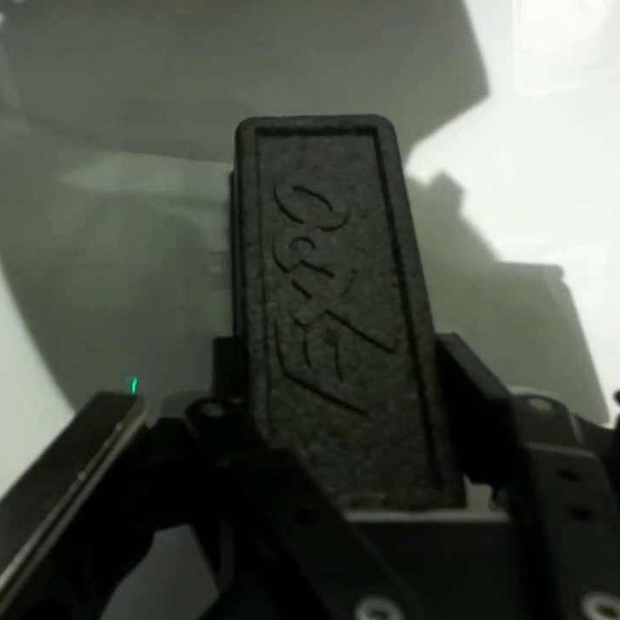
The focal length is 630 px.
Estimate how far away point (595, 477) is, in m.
0.095
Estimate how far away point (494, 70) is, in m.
0.259
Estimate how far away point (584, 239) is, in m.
0.219
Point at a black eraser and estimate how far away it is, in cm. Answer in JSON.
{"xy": [333, 294], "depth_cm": 15.9}
